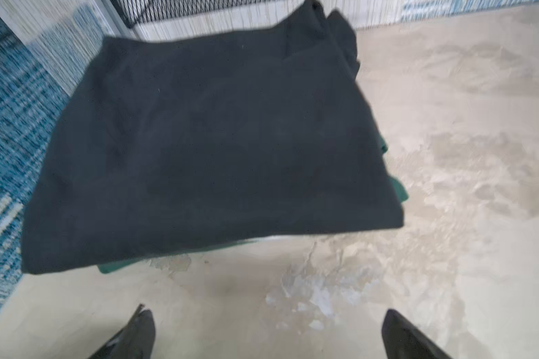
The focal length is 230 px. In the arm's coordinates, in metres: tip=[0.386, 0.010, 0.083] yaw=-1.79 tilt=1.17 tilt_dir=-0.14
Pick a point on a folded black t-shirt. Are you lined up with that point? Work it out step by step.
Folded black t-shirt: at (201, 139)
Spot straight below the gripper: (287, 347)
Offset right in the image: about -0.059 m
Offset up in the image: about 0.135 m
Image right, in the arm's axes = (cos(yaw), sin(yaw)) = (cos(-1.79), sin(-1.79)) = (-0.217, -0.976)
Image up, in the arm's axes = (-sin(yaw), cos(yaw)) = (0.976, -0.217)
Move = offset right * image right + offset up * image up = -0.059 * (-0.217, -0.976) + 0.135 * (0.976, -0.217) = (0.145, 0.028) m
New position = tip + move = (0.386, 0.010) + (0.145, 0.028) = (0.531, 0.038) m
Distance to move = sqrt(0.145^2 + 0.028^2) = 0.148 m
Lined up (within 0.02 m)? 0.148 >= 0.02, so no
